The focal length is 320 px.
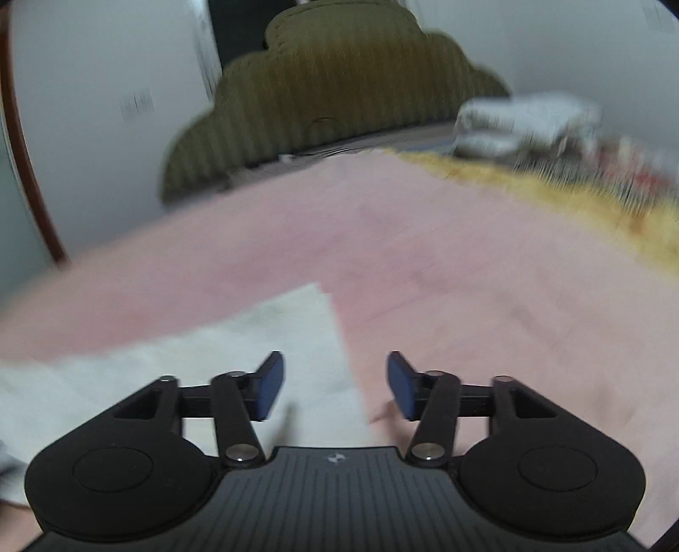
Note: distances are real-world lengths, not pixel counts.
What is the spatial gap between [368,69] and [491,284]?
1.557m

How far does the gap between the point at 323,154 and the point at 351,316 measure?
4.151 ft

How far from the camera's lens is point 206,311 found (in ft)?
1.154

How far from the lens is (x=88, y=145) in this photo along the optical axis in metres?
1.182

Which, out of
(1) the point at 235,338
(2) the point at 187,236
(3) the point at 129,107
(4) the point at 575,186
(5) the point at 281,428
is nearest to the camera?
(5) the point at 281,428

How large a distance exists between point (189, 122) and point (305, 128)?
23.85 inches

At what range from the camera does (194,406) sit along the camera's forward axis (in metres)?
0.081

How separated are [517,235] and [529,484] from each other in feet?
1.224

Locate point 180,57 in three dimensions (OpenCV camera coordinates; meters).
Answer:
(-0.798, -1.153, 1.146)

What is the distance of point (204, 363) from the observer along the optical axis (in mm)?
274

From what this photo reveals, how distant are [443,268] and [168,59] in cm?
169.5

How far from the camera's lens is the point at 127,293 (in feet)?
1.516

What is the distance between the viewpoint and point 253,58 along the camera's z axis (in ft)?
4.009

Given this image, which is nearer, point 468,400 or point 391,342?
point 468,400

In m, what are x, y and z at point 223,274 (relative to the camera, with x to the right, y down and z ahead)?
(-0.160, -0.016, 0.424)

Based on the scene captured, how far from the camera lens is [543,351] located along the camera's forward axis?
0.662ft

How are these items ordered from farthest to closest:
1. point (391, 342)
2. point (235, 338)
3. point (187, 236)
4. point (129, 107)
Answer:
1. point (129, 107)
2. point (187, 236)
3. point (235, 338)
4. point (391, 342)

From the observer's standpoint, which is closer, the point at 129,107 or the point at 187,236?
the point at 187,236

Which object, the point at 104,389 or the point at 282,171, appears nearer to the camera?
the point at 104,389

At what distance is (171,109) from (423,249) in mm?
1553

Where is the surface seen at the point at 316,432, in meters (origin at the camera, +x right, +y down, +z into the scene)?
(-0.015, 0.097, 0.194)

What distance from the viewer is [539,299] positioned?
0.811 ft

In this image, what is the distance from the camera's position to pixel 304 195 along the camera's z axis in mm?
646
